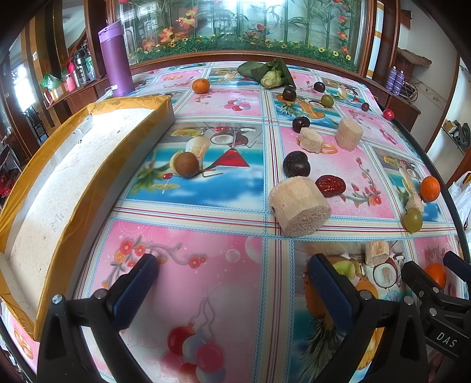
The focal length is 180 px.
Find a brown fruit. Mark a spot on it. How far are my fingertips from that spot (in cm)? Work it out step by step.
Where the fingertips would meet: at (232, 250), depth ~ 13.1 cm
Brown fruit: at (185, 164), depth ~ 14.2 cm
Forward = object depth - fingertip depth = 14.2 - 13.1 = 1.1 cm
Right of the fingertips ~ -3.8 cm
Down from the fingertips ~ -6.6 cm
Straight-line distance = sqrt(forward**2 + right**2 + down**2) = sqrt(1.1**2 + (-3.8)**2 + (-6.6)**2) = 7.7 cm
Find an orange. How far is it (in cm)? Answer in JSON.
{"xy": [200, 85], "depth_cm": 27.0}
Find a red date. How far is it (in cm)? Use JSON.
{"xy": [331, 185], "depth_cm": 13.5}
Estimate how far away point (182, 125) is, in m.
0.21
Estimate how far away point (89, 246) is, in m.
0.11
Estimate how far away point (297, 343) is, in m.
0.08
